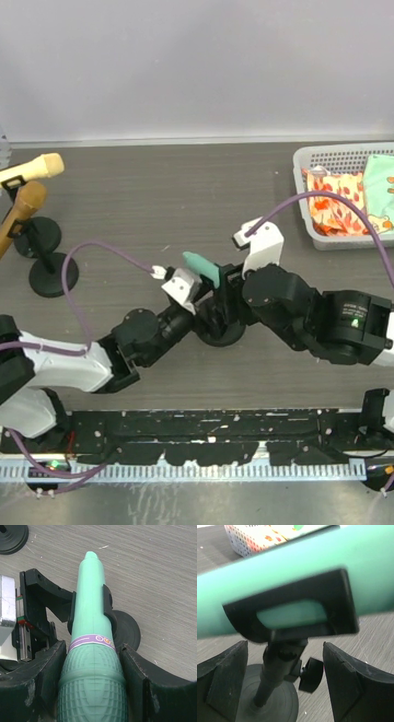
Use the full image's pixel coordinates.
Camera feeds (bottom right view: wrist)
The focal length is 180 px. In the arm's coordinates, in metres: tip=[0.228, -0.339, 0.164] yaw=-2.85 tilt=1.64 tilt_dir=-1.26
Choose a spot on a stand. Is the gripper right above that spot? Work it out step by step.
Stand: at (271, 677)
Where the gripper would land: (266, 706)
Gap right in the picture ~ -0.009 m (measured parallel to the ground, though from here the point appears right of the landing spot)
Gap up in the picture ~ -0.032 m (measured parallel to the ground, though from here the point appears above the landing spot)
Picture right, in the arm's axes = (cos(yaw), sin(yaw)) = (cos(-2.85), sin(-2.85)) = (-0.958, -0.287)
Picture up, in the arm's axes = (-sin(yaw), cos(yaw)) = (0.287, -0.958)
Move = gap right * picture right + gap up * picture up = -0.009 * (-0.958, -0.287) + (-0.032) * (0.287, -0.958) = (-0.001, 0.033) m
Goal = tip + move = (0.228, -0.339) + (-0.001, 0.033) = (0.227, -0.306) m
Distance to move = sqrt((-0.001)**2 + 0.033**2) = 0.033 m
Lined up (within 0.02 m)? 0.033 >= 0.02, so no
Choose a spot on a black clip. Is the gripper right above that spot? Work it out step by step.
Black clip: at (344, 603)
Where the gripper would land: (266, 706)
Gap right in the picture ~ 0.002 m
Gap up in the picture ~ -0.051 m (measured parallel to the ground, though from here the point appears above the landing spot)
Picture right, in the arm's axes = (cos(yaw), sin(yaw)) = (cos(-2.85), sin(-2.85)) = (-0.958, -0.287)
Picture up, in the arm's axes = (-sin(yaw), cos(yaw)) = (0.287, -0.958)
Move = gap right * picture right + gap up * picture up = 0.002 * (-0.958, -0.287) + (-0.051) * (0.287, -0.958) = (-0.017, 0.048) m
Goal = tip + move = (0.228, -0.339) + (-0.017, 0.048) = (0.211, -0.291) m
Distance to move = sqrt((-0.017)**2 + 0.048**2) = 0.051 m
Lined up (within 0.02 m)? 0.051 >= 0.02, so no
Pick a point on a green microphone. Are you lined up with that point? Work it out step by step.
Green microphone: at (360, 562)
Where the gripper would land: (266, 706)
Gap right in the picture ~ 0.004 m
Gap up in the picture ~ -0.043 m (measured parallel to the ground, though from here the point appears above the landing spot)
Picture right, in the arm's axes = (cos(yaw), sin(yaw)) = (cos(-2.85), sin(-2.85)) = (-0.958, -0.287)
Picture up, in the arm's axes = (-sin(yaw), cos(yaw)) = (0.287, -0.958)
Move = gap right * picture right + gap up * picture up = 0.004 * (-0.958, -0.287) + (-0.043) * (0.287, -0.958) = (-0.016, 0.040) m
Goal = tip + move = (0.228, -0.339) + (-0.016, 0.040) = (0.212, -0.299) m
Distance to move = sqrt((-0.016)**2 + 0.040**2) = 0.043 m
Lined up (within 0.02 m)? 0.043 >= 0.02, so no
